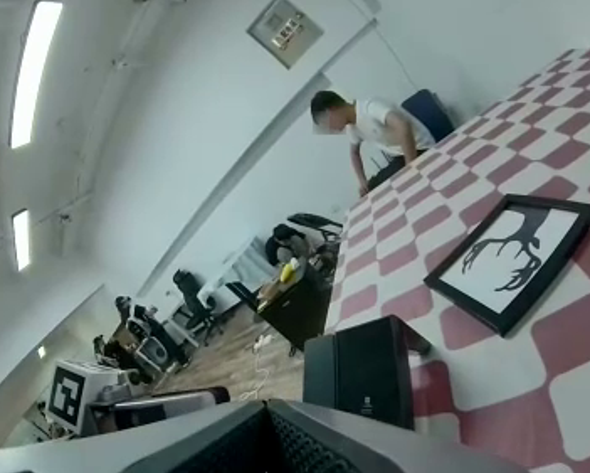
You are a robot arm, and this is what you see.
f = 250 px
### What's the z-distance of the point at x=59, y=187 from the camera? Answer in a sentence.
The distance from the camera to the point at x=59, y=187 is 275.2 cm.

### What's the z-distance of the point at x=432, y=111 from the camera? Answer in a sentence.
The distance from the camera to the point at x=432, y=111 is 155.8 cm.

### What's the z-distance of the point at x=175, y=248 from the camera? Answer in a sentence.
The distance from the camera to the point at x=175, y=248 is 359.2 cm.

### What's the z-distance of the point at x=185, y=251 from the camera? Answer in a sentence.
The distance from the camera to the point at x=185, y=251 is 359.1 cm.

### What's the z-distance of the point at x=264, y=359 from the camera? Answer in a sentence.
The distance from the camera to the point at x=264, y=359 is 206.7 cm.

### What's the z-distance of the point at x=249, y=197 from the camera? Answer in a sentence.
The distance from the camera to the point at x=249, y=197 is 295.7 cm.

